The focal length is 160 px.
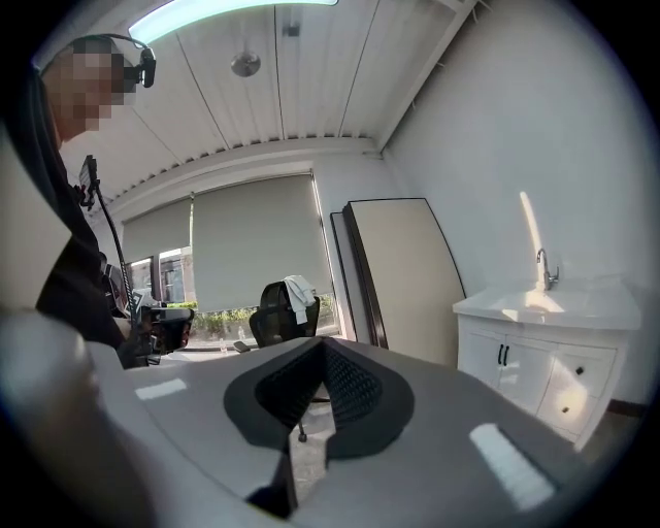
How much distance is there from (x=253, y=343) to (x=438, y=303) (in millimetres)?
2155

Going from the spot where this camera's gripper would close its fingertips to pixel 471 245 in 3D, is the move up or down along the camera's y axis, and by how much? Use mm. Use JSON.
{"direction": "up", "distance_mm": 174}

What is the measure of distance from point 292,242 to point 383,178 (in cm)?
156.9

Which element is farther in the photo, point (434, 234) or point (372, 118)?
point (372, 118)

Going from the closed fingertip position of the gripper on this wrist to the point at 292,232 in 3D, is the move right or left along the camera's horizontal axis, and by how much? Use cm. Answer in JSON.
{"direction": "left", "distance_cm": 43.9}

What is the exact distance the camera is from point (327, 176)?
1.931 meters

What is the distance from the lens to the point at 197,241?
1750 millimetres

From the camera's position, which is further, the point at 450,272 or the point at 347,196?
the point at 347,196

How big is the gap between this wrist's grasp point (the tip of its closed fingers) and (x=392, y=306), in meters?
1.207

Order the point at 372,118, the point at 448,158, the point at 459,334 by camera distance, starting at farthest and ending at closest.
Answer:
1. the point at 372,118
2. the point at 448,158
3. the point at 459,334

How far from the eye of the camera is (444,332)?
1084 mm

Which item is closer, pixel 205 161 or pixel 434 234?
pixel 434 234

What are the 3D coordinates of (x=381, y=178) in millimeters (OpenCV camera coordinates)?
(772, -1153, 2015)

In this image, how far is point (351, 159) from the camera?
6.620 ft

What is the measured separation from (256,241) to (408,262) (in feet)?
5.708

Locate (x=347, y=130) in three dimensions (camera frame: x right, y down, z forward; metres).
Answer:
(0.277, -1.797, 1.789)

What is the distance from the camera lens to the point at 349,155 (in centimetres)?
202.5

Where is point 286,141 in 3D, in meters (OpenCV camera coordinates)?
(-0.557, -1.599, 1.779)

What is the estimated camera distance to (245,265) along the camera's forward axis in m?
1.805

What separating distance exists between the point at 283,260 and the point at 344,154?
1.759 metres

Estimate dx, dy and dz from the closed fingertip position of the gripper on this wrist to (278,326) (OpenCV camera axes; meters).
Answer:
(-0.291, 0.363, 0.787)

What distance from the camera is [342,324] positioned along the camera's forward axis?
1.735 m

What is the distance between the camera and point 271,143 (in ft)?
5.730

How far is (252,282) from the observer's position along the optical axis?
179.2cm

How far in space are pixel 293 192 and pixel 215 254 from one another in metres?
1.339

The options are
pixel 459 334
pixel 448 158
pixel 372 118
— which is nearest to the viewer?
pixel 459 334

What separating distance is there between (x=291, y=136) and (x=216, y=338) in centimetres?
292.8
